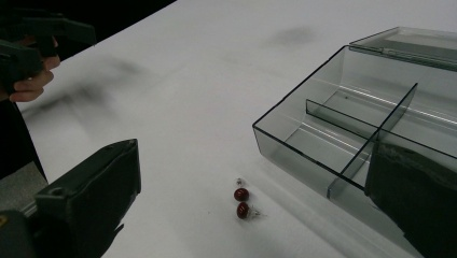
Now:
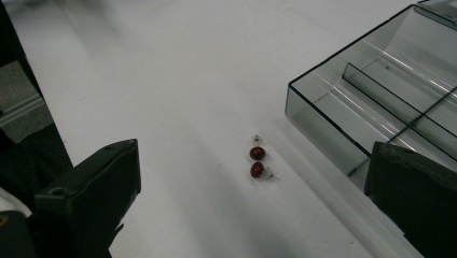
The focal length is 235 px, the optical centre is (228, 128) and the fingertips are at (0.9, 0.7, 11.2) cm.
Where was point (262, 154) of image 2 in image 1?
[246, 195]
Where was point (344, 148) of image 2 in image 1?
[321, 175]
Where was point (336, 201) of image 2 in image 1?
[325, 227]
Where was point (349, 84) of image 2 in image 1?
[316, 118]
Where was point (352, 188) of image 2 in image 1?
[338, 211]
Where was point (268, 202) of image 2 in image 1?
[259, 241]
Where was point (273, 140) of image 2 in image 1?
[255, 180]
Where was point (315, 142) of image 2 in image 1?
[293, 174]
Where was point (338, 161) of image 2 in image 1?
[319, 188]
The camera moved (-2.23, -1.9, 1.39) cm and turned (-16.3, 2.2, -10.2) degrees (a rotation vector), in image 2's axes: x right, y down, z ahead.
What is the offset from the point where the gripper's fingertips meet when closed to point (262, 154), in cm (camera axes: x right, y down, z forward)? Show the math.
Same point in image 1: (246, 195)
Lens distortion: small
Corrected for the turn = (246, 195) rotated by (16.3, -2.2, 10.2) degrees = (231, 128)
Parallax in x = 231 − 262 = -31 px
Pixels from centre = 231 − 228 = 3 px
Depth = (focal length × move right − pixels from centre × move ahead) ÷ parallax = (235 × (-2.23) − 3 × 1.39) ÷ (-31) = (-524.05 − 4.17) ÷ (-31) = -528.22 ÷ (-31) = 17.0 cm
Right of the camera = (x − centre x) × depth ÷ focal length = (262 − 228) × 17.0 ÷ 235 = 2.5 cm
Down from the camera = (y − centre y) × depth ÷ focal length = (154 − 128) × 17.0 ÷ 235 = 1.9 cm
From the fingertips = (right, down, depth) − fingertips = (2.5, 1.9, 17.0) − (0.9, 0.7, 11.2) = (1.6, 1.2, 5.8) cm
If I closed now, would that point be between the fingertips? no
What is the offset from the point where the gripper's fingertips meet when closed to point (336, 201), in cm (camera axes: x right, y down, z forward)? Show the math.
Same point in image 1: (325, 227)
Lens distortion: small
Corrected for the turn = (325, 227) rotated by (16.3, -2.2, 10.2) degrees = (296, 168)
Parallax in x = 296 − 336 = -40 px
Pixels from centre = 296 − 228 = 68 px
Depth = (focal length × move right − pixels from centre × move ahead) ÷ parallax = (235 × (-2.23) − 68 × 1.39) ÷ (-40) = (-524.05 − 94.52) ÷ (-40) = -618.57 ÷ (-40) = 15.5 cm
Right of the camera = (x − centre x) × depth ÷ focal length = (336 − 228) × 15.5 ÷ 235 = 7.1 cm
Down from the camera = (y − centre y) × depth ÷ focal length = (201 − 128) × 15.5 ÷ 235 = 4.8 cm
From the fingertips = (right, down, depth) − fingertips = (7.1, 4.8, 15.5) − (0.9, 0.7, 11.2) = (6.2, 4.1, 4.3) cm
If I closed now, would that point be between the fingertips? no
